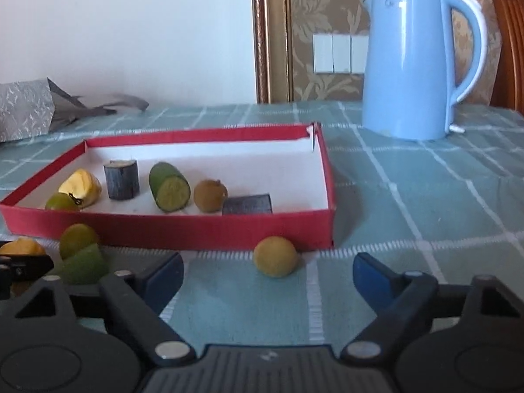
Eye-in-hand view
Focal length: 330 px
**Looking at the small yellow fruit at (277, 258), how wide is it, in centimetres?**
2.8 centimetres

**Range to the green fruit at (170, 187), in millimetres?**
282 millimetres

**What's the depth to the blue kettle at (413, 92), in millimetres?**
437 millimetres

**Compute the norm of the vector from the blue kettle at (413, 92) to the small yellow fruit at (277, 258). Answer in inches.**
14.1 inches

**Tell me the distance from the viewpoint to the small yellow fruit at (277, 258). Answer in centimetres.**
20.5 centimetres

